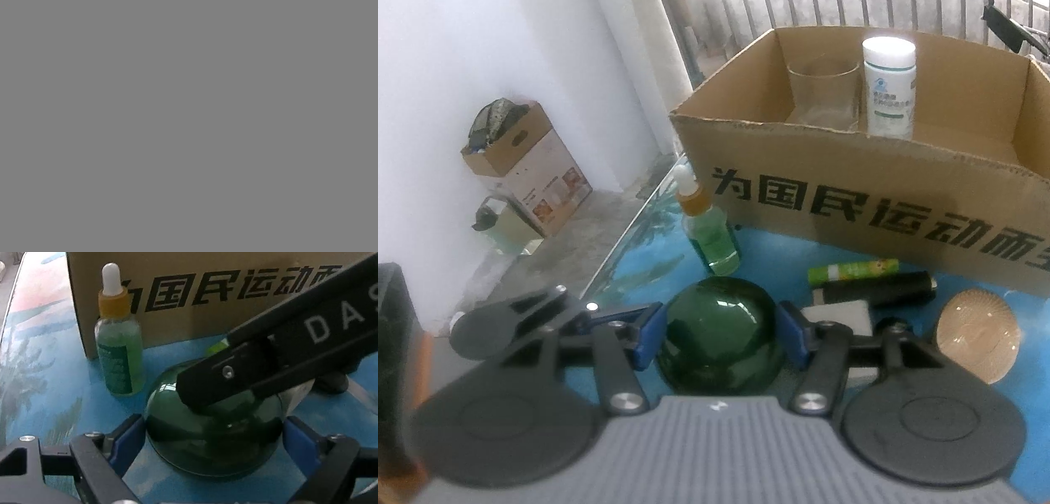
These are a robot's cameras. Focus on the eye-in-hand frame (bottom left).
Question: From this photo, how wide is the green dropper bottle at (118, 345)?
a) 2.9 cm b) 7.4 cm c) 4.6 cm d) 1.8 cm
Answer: a

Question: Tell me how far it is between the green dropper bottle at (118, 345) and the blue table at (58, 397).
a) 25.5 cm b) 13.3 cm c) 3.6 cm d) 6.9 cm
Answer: d

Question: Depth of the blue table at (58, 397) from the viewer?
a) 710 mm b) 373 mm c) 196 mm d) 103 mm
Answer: c

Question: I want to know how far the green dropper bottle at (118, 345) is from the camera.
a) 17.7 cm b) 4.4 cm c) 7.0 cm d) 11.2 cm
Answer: a

